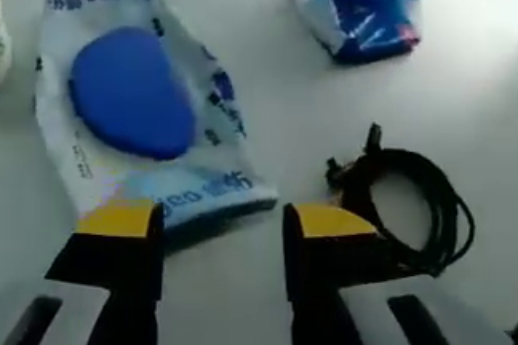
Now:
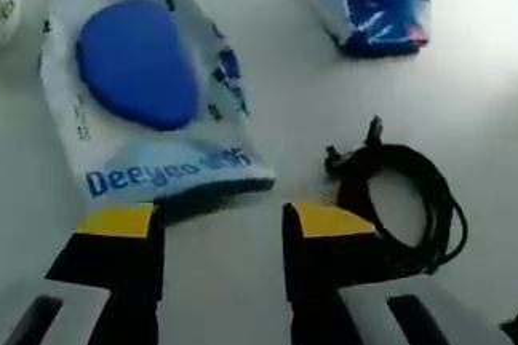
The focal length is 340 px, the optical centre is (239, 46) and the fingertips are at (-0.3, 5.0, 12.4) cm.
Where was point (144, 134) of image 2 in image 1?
[144, 166]
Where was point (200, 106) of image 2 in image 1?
[197, 131]
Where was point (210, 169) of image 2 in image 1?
[212, 195]
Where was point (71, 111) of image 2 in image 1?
[69, 149]
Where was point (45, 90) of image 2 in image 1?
[41, 129]
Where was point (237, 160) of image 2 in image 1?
[239, 183]
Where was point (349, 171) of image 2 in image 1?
[350, 182]
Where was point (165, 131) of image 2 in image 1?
[163, 160]
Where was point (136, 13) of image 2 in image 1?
[126, 42]
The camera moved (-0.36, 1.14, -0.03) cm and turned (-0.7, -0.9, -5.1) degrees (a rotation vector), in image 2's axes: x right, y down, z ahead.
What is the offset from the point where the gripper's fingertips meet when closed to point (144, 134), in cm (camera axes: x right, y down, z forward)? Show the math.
Match in image 1: (144, 166)
Lens distortion: too large to triangulate
Estimated depth ~ 18.9 cm
Right of the camera ~ -5.6 cm
Down from the camera ~ 5.2 cm
Offset = (right, down, depth) - fingertips = (-5.6, 5.2, 18.9) - (-0.3, 5.0, 12.4) = (-5.3, 0.2, 6.5) cm
Between the fingers? no
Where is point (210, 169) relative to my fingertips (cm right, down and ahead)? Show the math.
Match in image 1: (212, 195)
Lens distortion: too large to triangulate
Estimated depth ~ 17.2 cm
Right of the camera ~ -1.6 cm
Down from the camera ~ 6.5 cm
Offset = (right, down, depth) - fingertips = (-1.6, 6.5, 17.2) - (-0.3, 5.0, 12.4) = (-1.3, 1.5, 4.8) cm
Between the fingers? no
